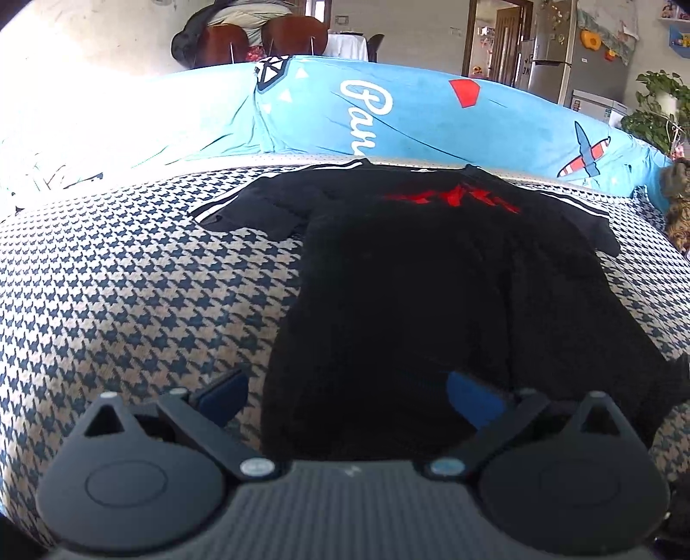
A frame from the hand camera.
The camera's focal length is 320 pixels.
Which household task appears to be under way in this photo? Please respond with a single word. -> Folding
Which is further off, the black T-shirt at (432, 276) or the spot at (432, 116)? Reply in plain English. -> Of the two, the black T-shirt at (432, 276) and the spot at (432, 116), the farther is the spot at (432, 116).
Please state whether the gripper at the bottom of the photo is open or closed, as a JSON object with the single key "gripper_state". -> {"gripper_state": "open"}
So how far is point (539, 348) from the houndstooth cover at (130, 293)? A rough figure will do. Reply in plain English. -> The distance from point (539, 348) to the houndstooth cover at (130, 293) is 34 centimeters.
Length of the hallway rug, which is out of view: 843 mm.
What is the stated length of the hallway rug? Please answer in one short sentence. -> The stated length of the hallway rug is 843 mm.
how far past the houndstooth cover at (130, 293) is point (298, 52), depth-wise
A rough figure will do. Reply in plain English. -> The distance from the camera to point (298, 52) exceeds that to the houndstooth cover at (130, 293) by 105 centimeters.
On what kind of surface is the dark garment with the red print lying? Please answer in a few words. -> On a houndstooth-patterned surface
